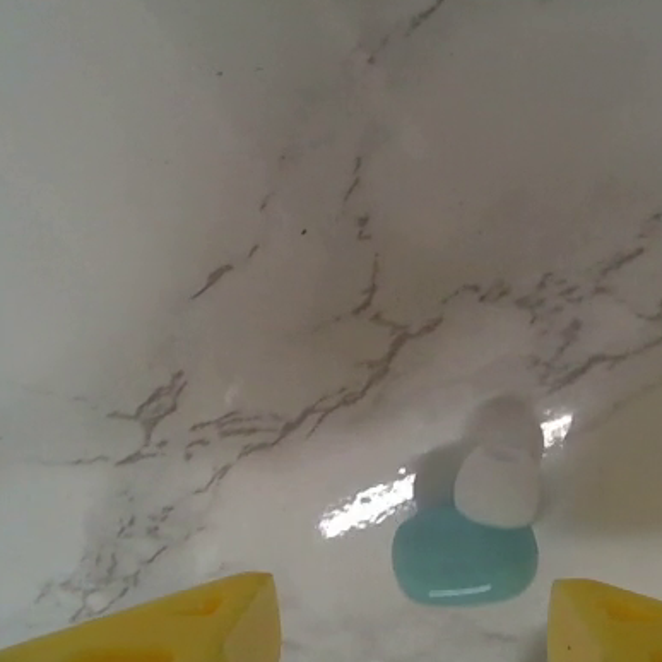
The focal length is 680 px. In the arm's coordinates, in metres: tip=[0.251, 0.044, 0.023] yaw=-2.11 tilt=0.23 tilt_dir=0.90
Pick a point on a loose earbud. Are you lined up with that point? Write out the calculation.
Loose earbud: pixel (498, 486)
Going straight down, the gripper lands at: (423, 573)
Offset right in the picture: about 0.009 m
Offset up in the picture: about 0.011 m
Picture right, in the arm's axes = (cos(yaw), sin(yaw)) = (cos(-2.11), sin(-2.11)) = (-0.513, -0.858)
Picture up, in the arm's axes = (-sin(yaw), cos(yaw)) = (0.858, -0.513)
Move = offset right * picture right + offset up * picture up = 0.009 * (-0.513, -0.858) + 0.011 * (0.858, -0.513) = (0.005, -0.013) m
Target = tip + move = (0.251, 0.044) + (0.005, -0.013) = (0.256, 0.031) m
Distance to move = sqrt(0.005^2 + (-0.013)^2) = 0.014 m
Lined up (within 0.02 m)? 0.014 < 0.02, so yes
